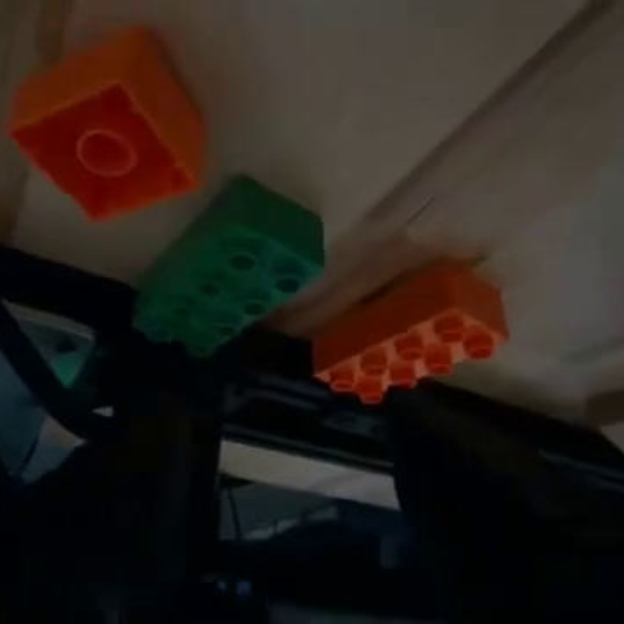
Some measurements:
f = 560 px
> Counting items across the picture from one side, which side, left or right, should you count from for the green block near <243, 260> to be counted after the orange block near <108, 129>?
left
> If you swept your eyes down from the top edge of the picture, which of the green block near <243, 260> or the orange block near <108, 129> would you come to first?
the orange block
> Suppose the green block near <243, 260> is pushed on its left side, camera view. Does it slide toward the orange block near <108, 129>?
no
